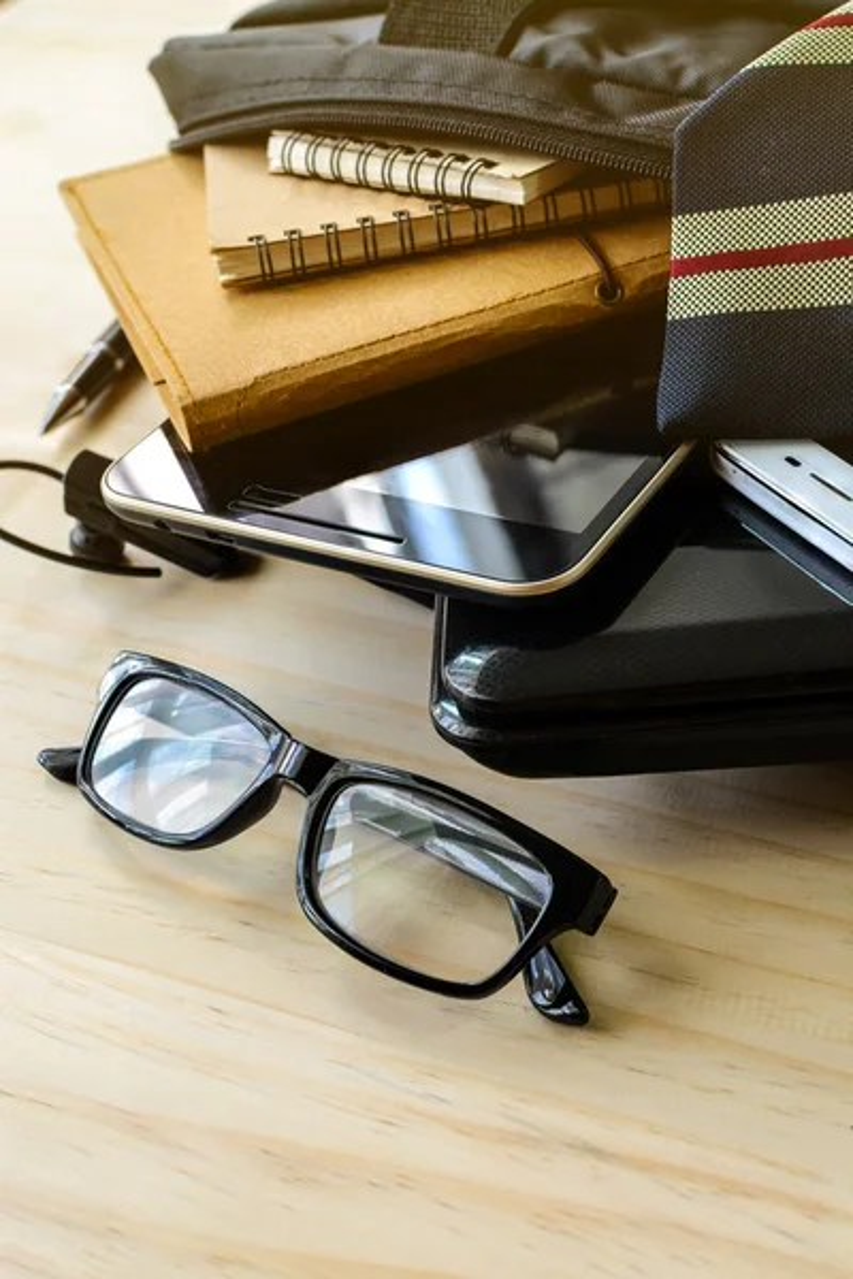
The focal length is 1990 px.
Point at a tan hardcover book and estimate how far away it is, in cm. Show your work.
Location: (323, 314)
Edges: (114, 301), (660, 293)
Apparent size = sqrt((660 - 114)**2 + (301 - 293)**2) = 546 px
Actual size ~ 14.1 cm
Distance from the camera = focal length * actual size / apparent size = 1990 * 14.1 / 546 = 51.4 cm
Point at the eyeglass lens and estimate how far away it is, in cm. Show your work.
Location: (427, 883)
Edges: (323, 832), (527, 932)
Apparent size = sqrt((527 - 323)**2 + (932 - 832)**2) = 227 px
Actual size ~ 5.2 cm
Distance from the camera = focal length * actual size / apparent size = 1990 * 5.2 / 227 = 45.6 cm
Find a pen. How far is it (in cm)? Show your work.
Location: (90, 376)
Edges: (41, 433), (124, 335)
Apparent size = sqrt((124 - 41)**2 + (433 - 335)**2) = 128 px
Actual size ~ 3.9 cm
Distance from the camera = focal length * actual size / apparent size = 1990 * 3.9 / 128 = 60.6 cm
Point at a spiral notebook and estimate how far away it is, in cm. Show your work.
Location: (376, 218)
Edges: (210, 222), (666, 205)
Apparent size = sqrt((666 - 210)**2 + (222 - 205)**2) = 456 px
Actual size ~ 12.1 cm
Distance from the camera = focal length * actual size / apparent size = 1990 * 12.1 / 456 = 52.8 cm
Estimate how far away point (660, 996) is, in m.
0.433
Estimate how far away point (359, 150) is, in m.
0.537
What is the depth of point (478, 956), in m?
0.445
